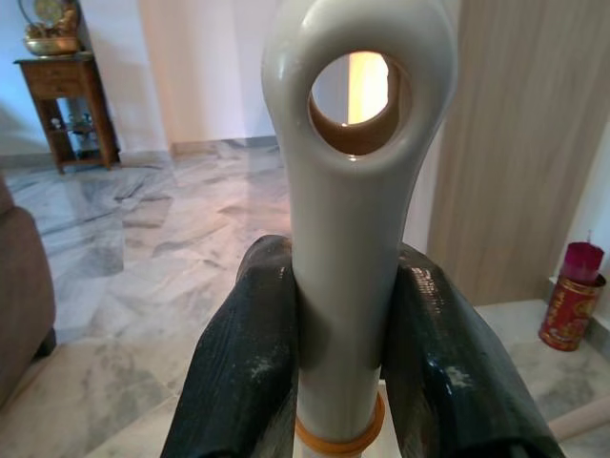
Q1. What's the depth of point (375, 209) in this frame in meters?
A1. 0.064 m

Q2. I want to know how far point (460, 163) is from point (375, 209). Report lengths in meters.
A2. 1.037 m

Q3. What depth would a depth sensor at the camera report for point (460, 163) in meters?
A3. 1.013 m

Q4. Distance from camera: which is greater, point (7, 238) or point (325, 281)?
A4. point (7, 238)

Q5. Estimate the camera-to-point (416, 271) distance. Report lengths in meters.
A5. 0.079 m

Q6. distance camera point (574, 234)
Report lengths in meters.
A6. 1.148 m

